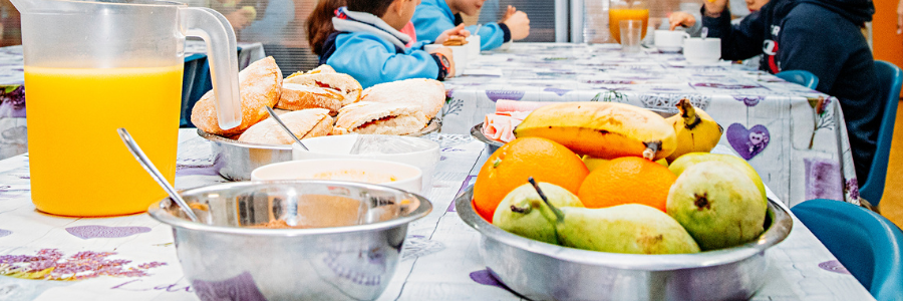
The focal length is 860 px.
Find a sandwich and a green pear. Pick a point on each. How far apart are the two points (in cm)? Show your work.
Sandwich: at (294, 123), depth ≈ 96.2 cm
Green pear: at (622, 230), depth ≈ 55.9 cm
Offset in the image plane ≈ 29.7 cm
Depth offset = 96.2 - 55.9 = 40.3 cm
Straight-line distance = sqrt(offset in the image plane^2 + depth offset^2) = sqrt(29.7^2 + 40.3^2) = 50.1 cm
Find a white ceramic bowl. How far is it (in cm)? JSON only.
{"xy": [345, 173], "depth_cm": 77.9}
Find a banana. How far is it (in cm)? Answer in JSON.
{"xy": [602, 128], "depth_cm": 70.0}
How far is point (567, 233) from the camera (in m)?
0.573
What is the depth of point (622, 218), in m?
0.563
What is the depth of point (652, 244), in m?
0.553
